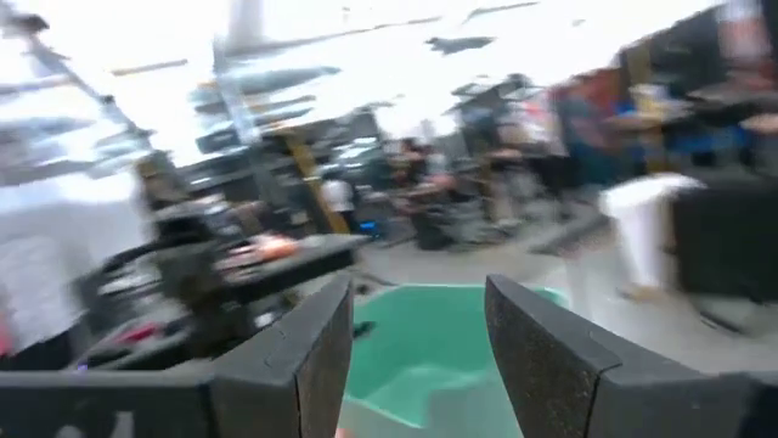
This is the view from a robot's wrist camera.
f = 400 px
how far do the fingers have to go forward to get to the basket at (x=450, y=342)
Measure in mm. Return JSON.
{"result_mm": 329}
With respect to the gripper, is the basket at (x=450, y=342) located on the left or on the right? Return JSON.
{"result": "right"}
